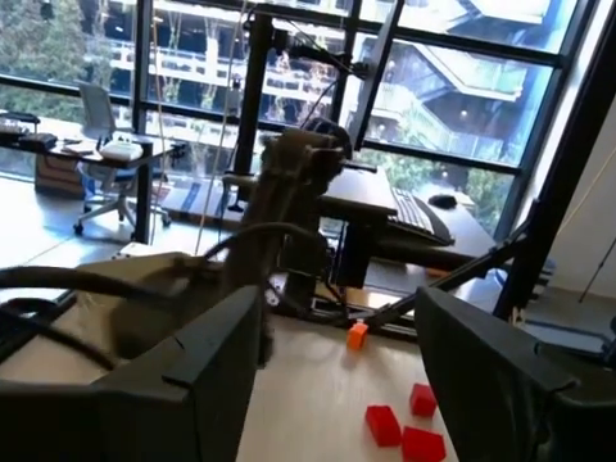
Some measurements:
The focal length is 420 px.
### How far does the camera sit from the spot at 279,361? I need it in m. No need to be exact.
0.6 m

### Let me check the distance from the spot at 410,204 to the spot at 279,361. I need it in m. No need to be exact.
0.8 m

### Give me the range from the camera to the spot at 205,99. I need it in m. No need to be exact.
3.4 m

